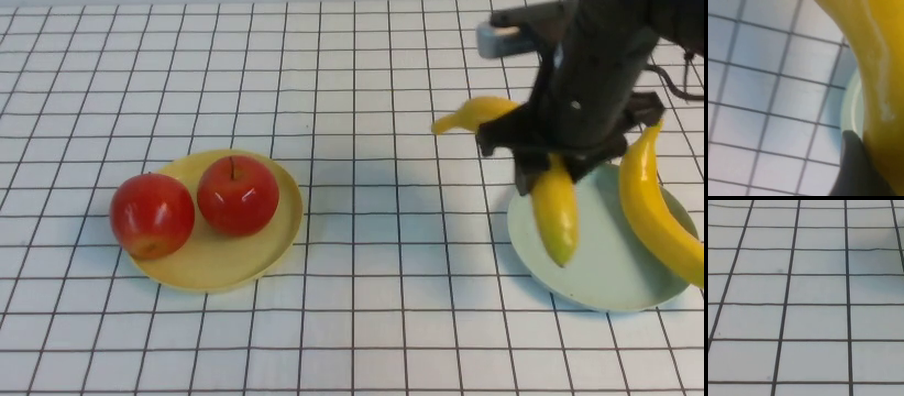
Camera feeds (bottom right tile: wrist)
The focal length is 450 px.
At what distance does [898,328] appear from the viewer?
316mm

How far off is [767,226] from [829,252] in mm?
75

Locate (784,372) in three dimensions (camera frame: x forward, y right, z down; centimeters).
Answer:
(28.7, -1.4, 4.8)

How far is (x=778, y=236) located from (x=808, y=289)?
0.090 meters

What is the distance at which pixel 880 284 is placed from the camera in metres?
0.359

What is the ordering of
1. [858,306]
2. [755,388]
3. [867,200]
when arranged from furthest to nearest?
[867,200] → [858,306] → [755,388]

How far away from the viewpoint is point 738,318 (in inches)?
13.13

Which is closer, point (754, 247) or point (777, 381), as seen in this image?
point (777, 381)

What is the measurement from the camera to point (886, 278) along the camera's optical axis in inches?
14.36

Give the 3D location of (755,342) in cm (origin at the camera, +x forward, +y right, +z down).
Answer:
(31.1, -3.5, 3.1)

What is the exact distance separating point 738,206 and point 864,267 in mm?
167

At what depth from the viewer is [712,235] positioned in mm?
431

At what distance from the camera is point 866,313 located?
13.02 inches

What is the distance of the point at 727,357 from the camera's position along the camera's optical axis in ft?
0.988

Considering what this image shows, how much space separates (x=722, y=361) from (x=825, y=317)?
3.18 inches

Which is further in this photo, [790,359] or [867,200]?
[867,200]

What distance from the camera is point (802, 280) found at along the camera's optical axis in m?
0.368

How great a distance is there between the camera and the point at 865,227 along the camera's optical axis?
432mm

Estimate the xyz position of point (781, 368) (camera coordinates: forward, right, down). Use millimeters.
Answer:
(291, -16, 46)

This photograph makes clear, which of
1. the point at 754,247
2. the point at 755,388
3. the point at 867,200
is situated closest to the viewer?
the point at 755,388

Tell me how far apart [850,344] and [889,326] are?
0.112 ft

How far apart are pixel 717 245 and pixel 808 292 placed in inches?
4.34

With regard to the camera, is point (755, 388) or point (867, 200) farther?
point (867, 200)
